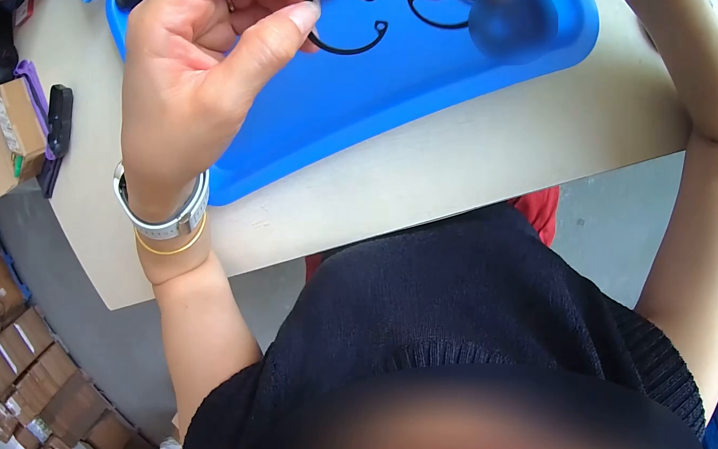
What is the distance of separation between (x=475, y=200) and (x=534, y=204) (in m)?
0.195

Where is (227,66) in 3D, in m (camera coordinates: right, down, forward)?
(-0.046, -0.057, 0.101)

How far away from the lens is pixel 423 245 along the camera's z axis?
0.265 metres

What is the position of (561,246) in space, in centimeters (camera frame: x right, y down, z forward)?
(70.0, 6.7, 97.9)

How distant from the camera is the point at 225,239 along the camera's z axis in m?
0.348

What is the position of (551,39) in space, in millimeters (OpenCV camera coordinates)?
(136, -131, 175)

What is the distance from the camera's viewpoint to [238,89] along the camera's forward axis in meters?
0.104

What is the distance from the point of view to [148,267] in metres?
0.265

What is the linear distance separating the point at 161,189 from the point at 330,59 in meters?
0.154

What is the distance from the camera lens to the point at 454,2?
195 millimetres

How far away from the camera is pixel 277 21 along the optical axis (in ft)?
0.338

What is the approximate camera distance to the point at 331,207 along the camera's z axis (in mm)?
300

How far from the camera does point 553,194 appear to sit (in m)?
0.397

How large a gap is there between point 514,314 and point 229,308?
241mm

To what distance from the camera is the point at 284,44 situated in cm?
10.4
